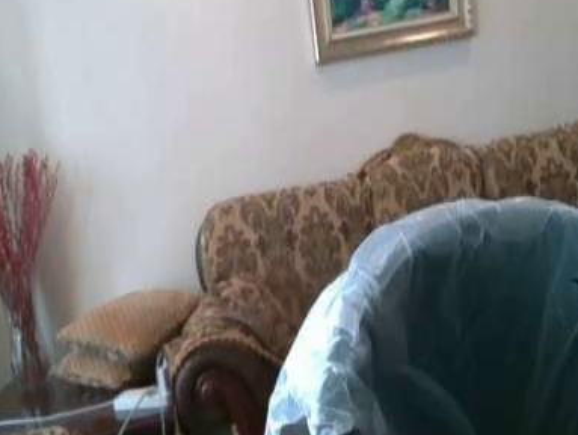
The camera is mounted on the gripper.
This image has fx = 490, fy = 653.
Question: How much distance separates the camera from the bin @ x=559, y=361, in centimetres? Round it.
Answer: Around 27 cm

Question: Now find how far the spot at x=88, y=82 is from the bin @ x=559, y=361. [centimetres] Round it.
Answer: Around 239 cm

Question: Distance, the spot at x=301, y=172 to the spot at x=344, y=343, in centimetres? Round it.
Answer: Around 223 cm

